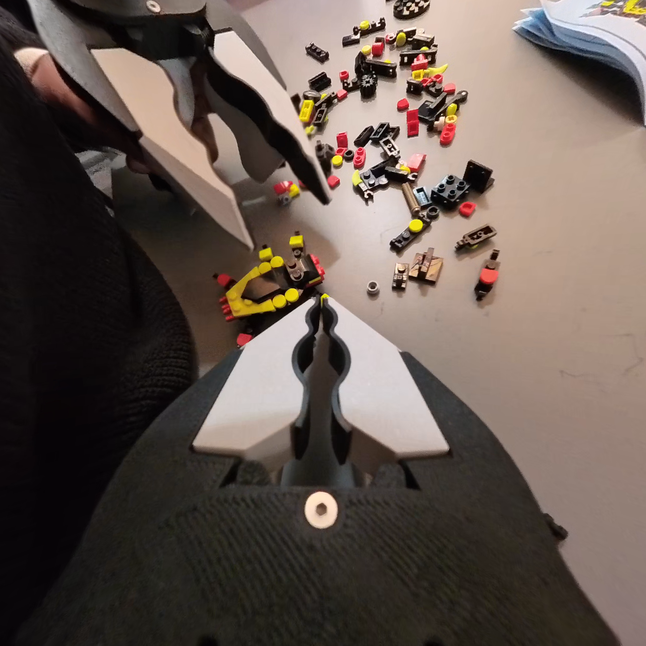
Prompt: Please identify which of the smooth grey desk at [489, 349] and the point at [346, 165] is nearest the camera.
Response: The smooth grey desk at [489, 349].

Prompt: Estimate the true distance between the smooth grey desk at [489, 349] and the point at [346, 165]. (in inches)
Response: 6.4 in.

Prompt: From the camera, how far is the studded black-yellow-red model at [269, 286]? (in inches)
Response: 6.2 in.

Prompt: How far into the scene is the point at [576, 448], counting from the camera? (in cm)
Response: 11.9 cm.

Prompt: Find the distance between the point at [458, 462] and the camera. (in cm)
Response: 6.2 cm.

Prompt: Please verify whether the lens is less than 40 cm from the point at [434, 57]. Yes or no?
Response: Yes.

